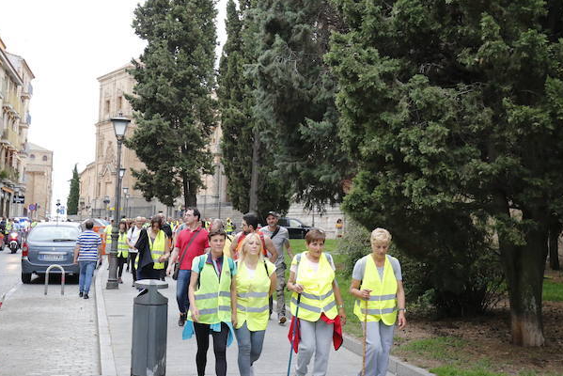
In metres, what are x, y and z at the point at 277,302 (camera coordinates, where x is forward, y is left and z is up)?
(12.31, 0.07, -1.96)

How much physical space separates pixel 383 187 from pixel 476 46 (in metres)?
1.96

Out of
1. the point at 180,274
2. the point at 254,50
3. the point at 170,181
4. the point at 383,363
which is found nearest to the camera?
the point at 383,363

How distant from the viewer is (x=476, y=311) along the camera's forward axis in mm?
11356

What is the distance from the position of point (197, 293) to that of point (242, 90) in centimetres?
2695

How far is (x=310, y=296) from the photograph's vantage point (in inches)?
269

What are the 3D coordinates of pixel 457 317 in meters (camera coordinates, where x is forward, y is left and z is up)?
(11.24, -2.70, -1.99)

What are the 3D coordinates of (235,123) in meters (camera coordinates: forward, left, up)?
(32.23, 2.09, 2.92)

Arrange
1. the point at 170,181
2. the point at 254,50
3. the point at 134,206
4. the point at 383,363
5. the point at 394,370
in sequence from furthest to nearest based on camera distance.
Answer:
the point at 134,206 → the point at 170,181 → the point at 254,50 → the point at 394,370 → the point at 383,363

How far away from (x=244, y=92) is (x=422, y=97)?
24.7m

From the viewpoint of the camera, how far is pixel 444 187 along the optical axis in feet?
26.0

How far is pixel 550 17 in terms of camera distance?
326 inches

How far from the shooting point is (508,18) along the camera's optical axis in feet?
24.8

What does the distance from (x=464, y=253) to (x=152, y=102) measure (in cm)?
3116

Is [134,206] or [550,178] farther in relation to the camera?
[134,206]

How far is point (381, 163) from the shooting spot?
8701mm

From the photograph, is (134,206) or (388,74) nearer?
(388,74)

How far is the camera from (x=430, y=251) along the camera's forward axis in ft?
29.3

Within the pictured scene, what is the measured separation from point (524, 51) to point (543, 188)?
1457mm

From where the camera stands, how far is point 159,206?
247ft

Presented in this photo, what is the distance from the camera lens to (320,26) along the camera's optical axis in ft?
69.6

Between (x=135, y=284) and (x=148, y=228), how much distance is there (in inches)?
233

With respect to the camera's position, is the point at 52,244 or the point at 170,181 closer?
the point at 52,244
